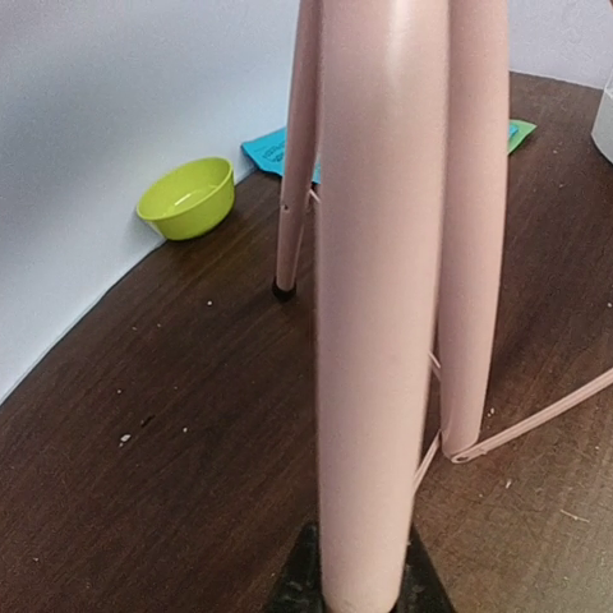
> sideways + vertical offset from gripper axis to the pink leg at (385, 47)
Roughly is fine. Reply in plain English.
To line the gripper up with the pink leg at (385, 47), it should move 0.00 meters right and 0.10 meters up.
